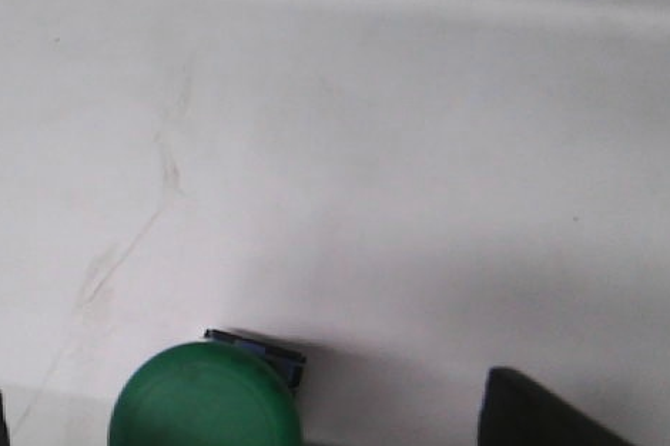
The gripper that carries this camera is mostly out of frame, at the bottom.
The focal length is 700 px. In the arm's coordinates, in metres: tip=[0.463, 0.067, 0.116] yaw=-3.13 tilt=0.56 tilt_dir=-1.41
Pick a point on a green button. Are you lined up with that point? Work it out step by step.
Green button: at (205, 435)
Going straight down, the gripper lands at: (266, 424)
Gap right in the image ~ -0.011 m
Gap up in the image ~ -0.002 m
Image right, in the arm's axes = (cos(yaw), sin(yaw)) = (cos(-3.13), sin(-3.13)) = (-1.000, -0.012)
Image up, in the arm's axes = (-sin(yaw), cos(yaw)) = (0.012, -1.000)
Move = gap right * image right + gap up * image up = -0.011 * (-1.000, -0.012) + (-0.002) * (0.012, -1.000) = (0.011, 0.002) m
Target = tip + move = (0.463, 0.067) + (0.011, 0.002) = (0.474, 0.069) m
Length of the move = sqrt(0.011**2 + 0.002**2) = 0.011 m
Lined up (within 0.02 m)? 0.011 < 0.02, so yes
